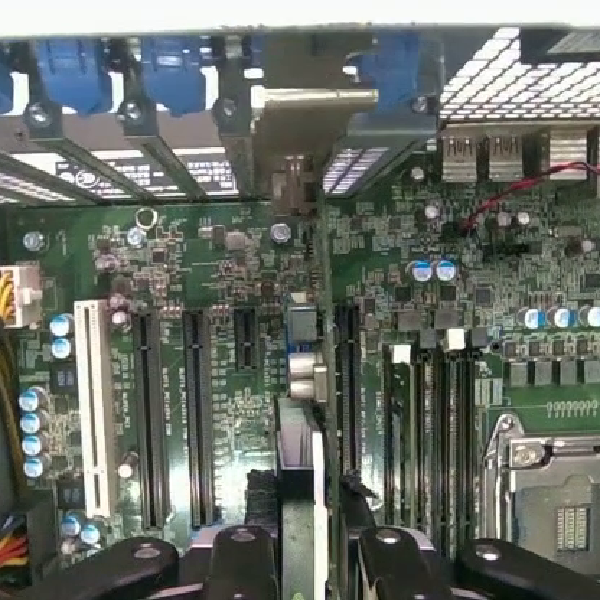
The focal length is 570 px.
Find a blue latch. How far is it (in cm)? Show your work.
Location: (170, 72)
Opposite edges: (143, 77), (203, 75)
Size in pixels = sqrt((203 - 143)^2 + (77 - 75)^2) = 60 px
True size: about 1.1 cm
Depth = focal length * true size / size in pixels = 570 * 1.1 / 60 = 10.4 cm
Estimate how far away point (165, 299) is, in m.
0.231
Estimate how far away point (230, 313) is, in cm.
23.2
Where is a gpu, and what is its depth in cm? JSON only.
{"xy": [300, 512], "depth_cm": 12.8}
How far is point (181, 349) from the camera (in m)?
0.233
